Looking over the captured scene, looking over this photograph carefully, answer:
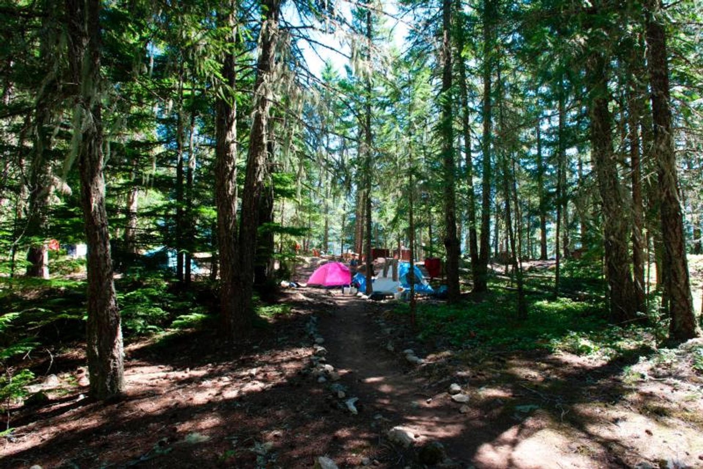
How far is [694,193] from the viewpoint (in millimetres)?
9359

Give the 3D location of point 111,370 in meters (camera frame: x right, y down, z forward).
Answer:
(-3.68, 2.08, 5.48)

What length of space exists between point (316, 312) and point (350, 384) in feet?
17.5

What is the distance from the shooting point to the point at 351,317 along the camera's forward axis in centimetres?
1119

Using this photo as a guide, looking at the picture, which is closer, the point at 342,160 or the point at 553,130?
the point at 342,160

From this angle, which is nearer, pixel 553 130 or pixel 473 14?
pixel 553 130

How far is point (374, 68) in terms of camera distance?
7.39 metres

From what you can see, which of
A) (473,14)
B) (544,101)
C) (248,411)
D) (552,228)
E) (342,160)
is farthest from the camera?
(552,228)

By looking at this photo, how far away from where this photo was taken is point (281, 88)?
7074 mm

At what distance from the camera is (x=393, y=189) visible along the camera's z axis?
8.96m

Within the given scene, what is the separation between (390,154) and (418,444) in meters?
5.73

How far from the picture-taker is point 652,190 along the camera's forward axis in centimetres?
917

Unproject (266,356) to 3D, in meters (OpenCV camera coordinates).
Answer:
(-1.72, 2.45, 7.20)

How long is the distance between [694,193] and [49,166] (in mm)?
14975

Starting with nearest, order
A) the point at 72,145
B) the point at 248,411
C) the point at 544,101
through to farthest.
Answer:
the point at 72,145
the point at 248,411
the point at 544,101

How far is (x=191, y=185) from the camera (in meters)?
9.98

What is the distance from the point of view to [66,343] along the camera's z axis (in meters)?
8.11

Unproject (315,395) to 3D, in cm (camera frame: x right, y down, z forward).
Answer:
(-52, 233, 518)

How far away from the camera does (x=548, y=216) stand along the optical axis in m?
14.5

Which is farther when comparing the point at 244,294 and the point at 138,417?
the point at 244,294

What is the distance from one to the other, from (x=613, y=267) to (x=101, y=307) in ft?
34.6

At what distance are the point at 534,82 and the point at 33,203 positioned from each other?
9.71m

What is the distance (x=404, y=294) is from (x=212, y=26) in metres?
11.0
